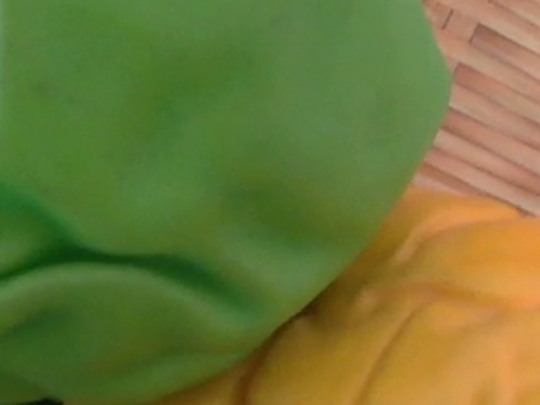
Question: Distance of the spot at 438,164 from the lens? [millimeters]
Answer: 109 mm from the camera.

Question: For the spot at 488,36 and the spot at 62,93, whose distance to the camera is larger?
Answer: It would be the spot at 488,36.

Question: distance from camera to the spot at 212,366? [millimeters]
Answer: That's 60 mm.

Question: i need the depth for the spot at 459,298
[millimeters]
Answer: It's 69 mm away.

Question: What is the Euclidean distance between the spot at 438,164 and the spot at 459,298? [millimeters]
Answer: I'd say 43 mm.

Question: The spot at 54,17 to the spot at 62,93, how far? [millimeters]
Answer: Around 4 mm, point to point.

